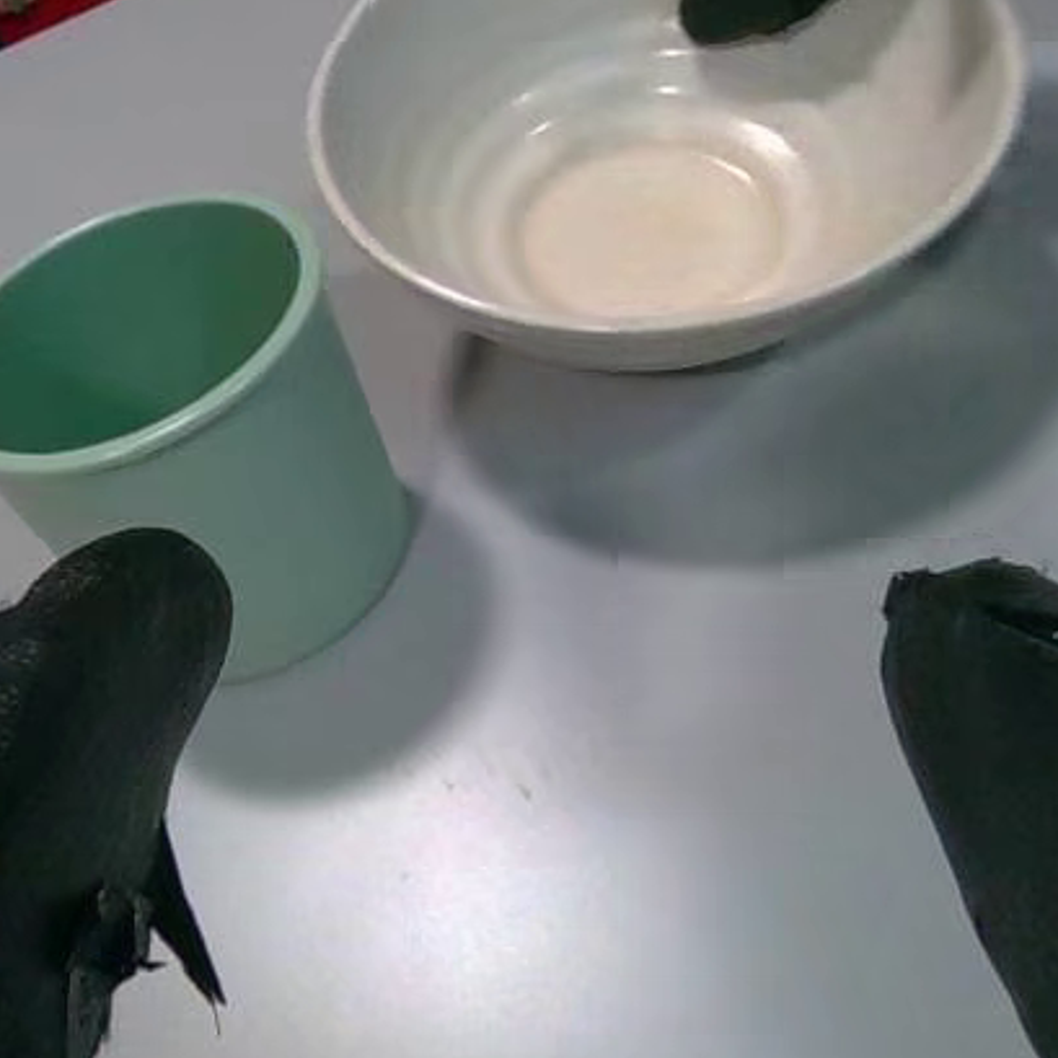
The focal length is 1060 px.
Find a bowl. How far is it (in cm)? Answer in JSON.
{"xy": [658, 138], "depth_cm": 30.0}
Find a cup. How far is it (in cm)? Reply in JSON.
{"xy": [166, 422], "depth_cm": 17.4}
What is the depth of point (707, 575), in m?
0.22
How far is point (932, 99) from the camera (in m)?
0.24
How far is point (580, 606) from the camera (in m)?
0.22
